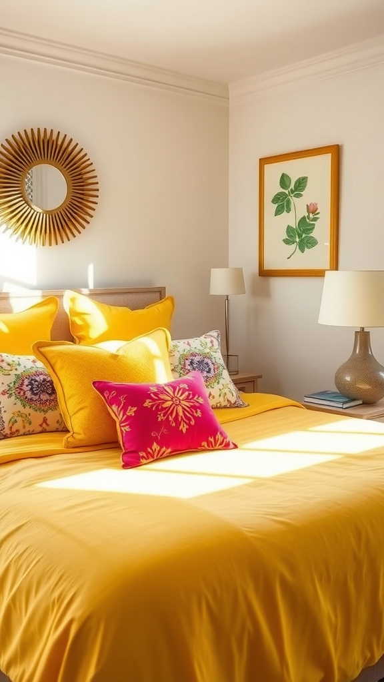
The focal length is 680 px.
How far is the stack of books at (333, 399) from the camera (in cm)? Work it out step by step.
Edges: (304, 396), (362, 403)
True size: about 29.8 cm
Apparent size = sqrt((362 - 304)^2 + (403 - 396)^2) = 58 px
Depth = focal length * true size / apparent size = 680 * 29.8 / 58 = 349.4 cm
